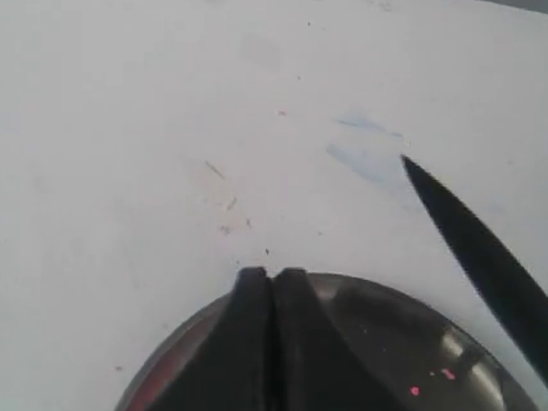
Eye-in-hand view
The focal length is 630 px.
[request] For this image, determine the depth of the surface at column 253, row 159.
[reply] about 15.6 inches
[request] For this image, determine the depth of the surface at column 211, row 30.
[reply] about 17.5 inches
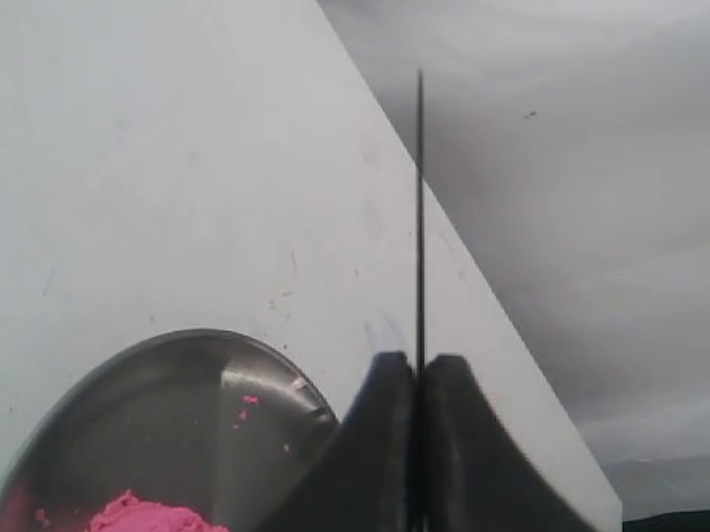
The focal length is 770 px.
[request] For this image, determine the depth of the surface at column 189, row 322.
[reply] about 16.2 inches
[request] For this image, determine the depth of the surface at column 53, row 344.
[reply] about 13.4 inches
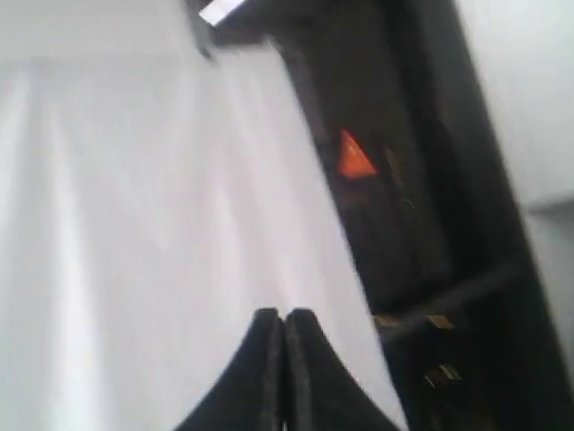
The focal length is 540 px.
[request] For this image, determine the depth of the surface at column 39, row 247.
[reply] about 28.9 inches
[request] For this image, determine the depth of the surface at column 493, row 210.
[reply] about 89.1 inches
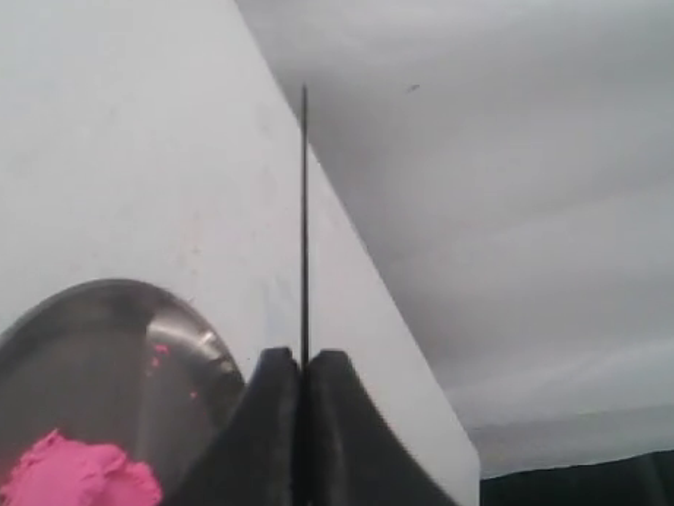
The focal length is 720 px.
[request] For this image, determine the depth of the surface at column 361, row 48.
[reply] about 28.4 inches
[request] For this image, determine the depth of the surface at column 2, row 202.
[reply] about 13.0 inches
